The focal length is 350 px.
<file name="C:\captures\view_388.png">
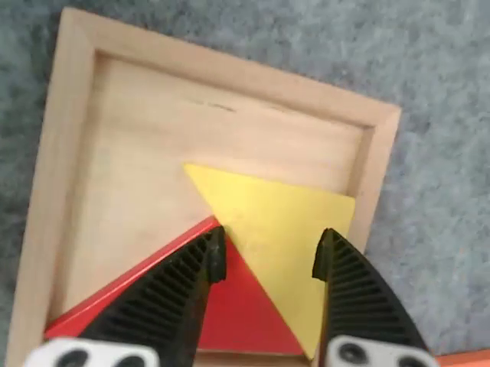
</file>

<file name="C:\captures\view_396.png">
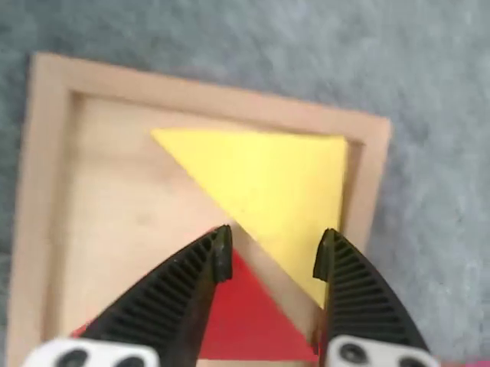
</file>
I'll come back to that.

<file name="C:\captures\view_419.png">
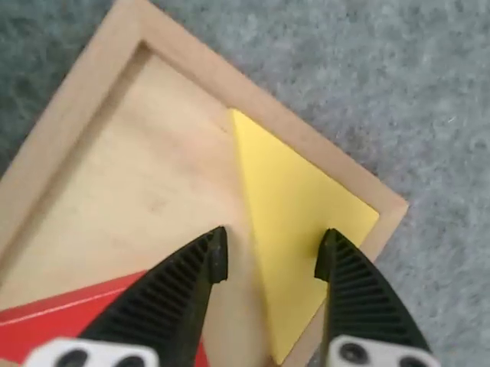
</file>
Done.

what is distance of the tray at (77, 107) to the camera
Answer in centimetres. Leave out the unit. 10.7
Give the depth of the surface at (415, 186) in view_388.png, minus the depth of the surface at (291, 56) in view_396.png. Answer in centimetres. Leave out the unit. 2.6
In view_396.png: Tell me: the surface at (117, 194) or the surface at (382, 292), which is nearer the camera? surface at (382, 292)
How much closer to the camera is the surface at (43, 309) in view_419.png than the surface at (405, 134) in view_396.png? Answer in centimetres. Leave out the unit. 3.1
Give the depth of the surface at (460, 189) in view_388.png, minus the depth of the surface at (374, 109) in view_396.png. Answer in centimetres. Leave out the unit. 2.8
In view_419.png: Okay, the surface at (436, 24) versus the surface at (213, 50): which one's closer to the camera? surface at (213, 50)
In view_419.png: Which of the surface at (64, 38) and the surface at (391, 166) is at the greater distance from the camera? surface at (391, 166)
